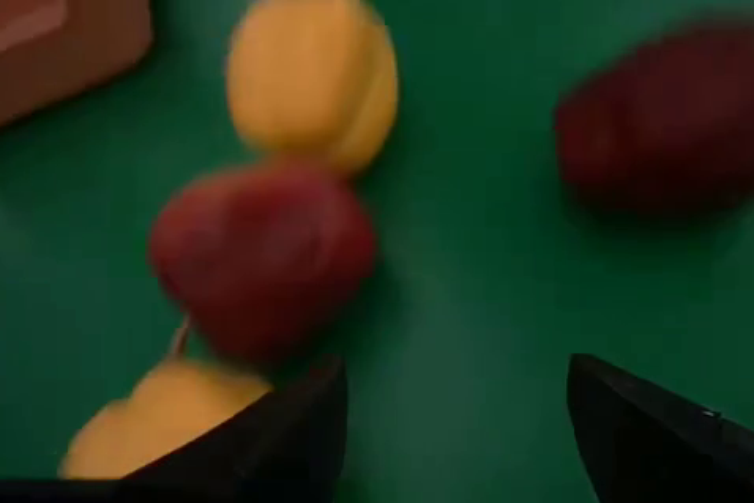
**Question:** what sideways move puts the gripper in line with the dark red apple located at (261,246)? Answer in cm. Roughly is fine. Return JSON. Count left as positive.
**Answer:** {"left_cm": 7}

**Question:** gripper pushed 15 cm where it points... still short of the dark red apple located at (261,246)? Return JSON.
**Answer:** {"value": false}

